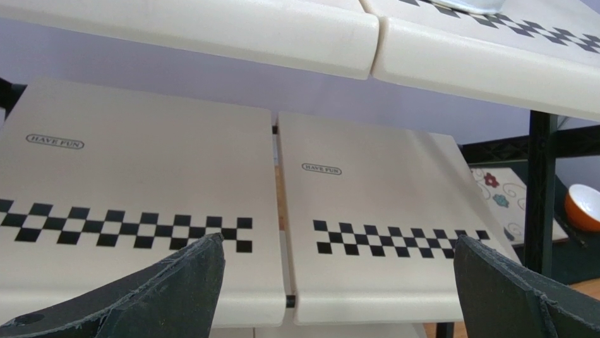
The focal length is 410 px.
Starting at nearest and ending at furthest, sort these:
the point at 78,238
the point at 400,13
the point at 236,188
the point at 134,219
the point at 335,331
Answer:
the point at 400,13, the point at 78,238, the point at 134,219, the point at 236,188, the point at 335,331

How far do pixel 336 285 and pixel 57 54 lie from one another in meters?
0.49

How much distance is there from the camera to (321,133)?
18.02 inches

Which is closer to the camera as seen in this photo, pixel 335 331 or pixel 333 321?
pixel 333 321

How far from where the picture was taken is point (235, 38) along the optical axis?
0.503 feet

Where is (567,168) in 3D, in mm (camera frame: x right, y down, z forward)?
(658, -2, 946)

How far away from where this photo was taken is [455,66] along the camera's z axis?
17.1 centimetres

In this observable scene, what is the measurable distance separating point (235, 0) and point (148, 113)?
0.30 metres

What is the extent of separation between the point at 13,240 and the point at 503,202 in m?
0.80

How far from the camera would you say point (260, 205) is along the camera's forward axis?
0.36 meters

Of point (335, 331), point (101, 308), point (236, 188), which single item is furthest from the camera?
point (335, 331)

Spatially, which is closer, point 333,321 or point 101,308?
point 101,308

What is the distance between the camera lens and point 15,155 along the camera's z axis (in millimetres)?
345

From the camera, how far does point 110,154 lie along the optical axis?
370 mm

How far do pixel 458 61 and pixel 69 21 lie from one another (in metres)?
0.14

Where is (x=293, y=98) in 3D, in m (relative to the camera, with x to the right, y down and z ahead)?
(-0.009, -0.120, 0.717)

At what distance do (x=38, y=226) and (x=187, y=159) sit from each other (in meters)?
0.13

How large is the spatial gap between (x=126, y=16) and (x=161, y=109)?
294 mm

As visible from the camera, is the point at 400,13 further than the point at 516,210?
No

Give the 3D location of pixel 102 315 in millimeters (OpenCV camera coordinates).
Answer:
(-37, 28, 79)

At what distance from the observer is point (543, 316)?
0.08 metres

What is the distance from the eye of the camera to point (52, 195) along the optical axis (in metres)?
0.32

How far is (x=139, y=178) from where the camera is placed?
355 millimetres
